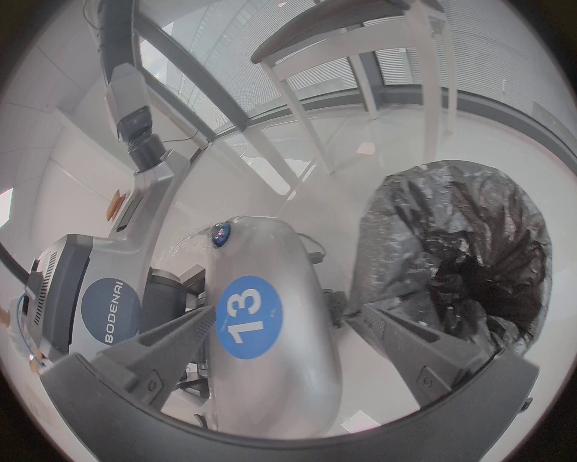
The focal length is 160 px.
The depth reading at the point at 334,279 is 35.8 centimeters.
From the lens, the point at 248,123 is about 145.4 centimeters away.
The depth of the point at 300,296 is 17.1 centimeters.
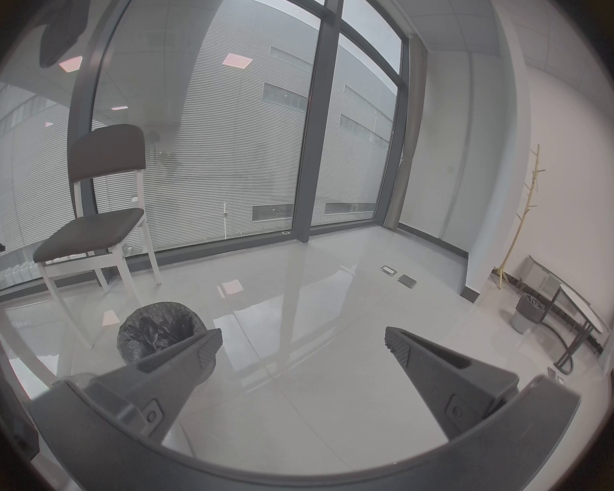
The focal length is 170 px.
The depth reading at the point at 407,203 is 217.2 centimeters.
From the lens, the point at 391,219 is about 224.0 centimeters away.
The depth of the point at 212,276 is 87.4 centimeters.
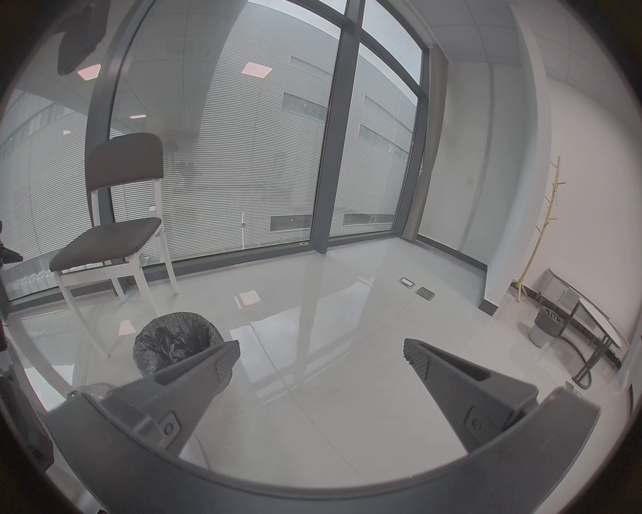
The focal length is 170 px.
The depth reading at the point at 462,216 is 181.3 centimeters.
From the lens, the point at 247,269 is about 107.6 centimeters away.
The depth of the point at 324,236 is 143.3 centimeters.
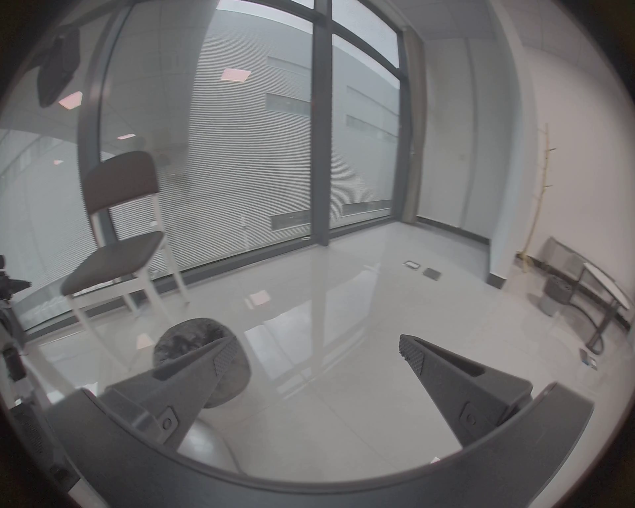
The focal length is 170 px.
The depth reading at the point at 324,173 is 123.6 centimeters.
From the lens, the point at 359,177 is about 167.2 centimeters away.
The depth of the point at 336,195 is 156.2 centimeters.
